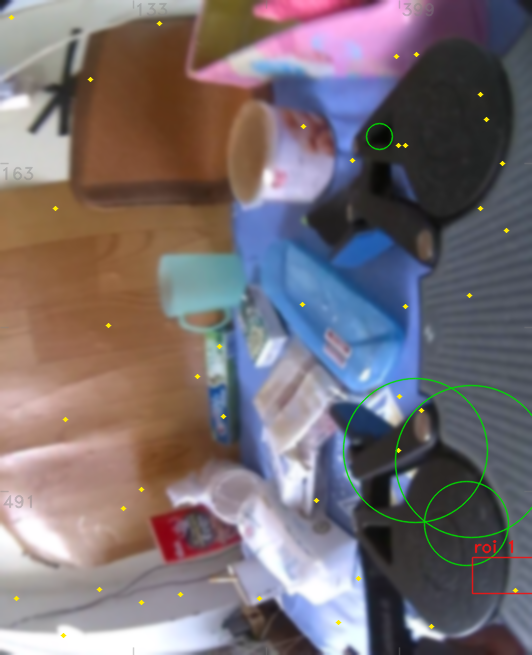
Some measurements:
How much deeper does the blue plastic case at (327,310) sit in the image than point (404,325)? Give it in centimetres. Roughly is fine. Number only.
3
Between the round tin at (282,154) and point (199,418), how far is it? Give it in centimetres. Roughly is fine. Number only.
47
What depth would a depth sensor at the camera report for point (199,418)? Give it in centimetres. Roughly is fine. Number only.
54
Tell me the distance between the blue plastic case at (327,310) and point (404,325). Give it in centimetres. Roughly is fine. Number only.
5
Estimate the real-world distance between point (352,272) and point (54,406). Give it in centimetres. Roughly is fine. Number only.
48
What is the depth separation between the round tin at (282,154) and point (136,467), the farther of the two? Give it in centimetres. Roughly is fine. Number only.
33
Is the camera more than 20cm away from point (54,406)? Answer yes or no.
yes
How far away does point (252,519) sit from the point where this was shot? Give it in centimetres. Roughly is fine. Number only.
30
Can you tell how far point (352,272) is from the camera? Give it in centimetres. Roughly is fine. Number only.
21
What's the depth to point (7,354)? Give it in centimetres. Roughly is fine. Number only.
35
